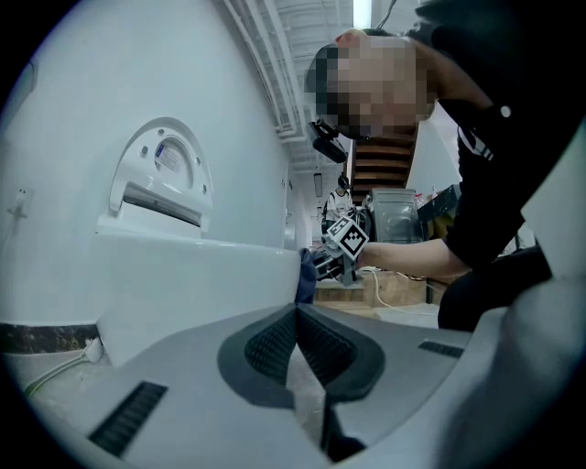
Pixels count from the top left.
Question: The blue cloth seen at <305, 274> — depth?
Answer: 27.7 centimeters

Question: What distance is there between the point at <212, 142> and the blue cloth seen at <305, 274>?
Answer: 105.8 centimeters

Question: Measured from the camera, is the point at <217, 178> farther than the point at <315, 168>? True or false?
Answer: False

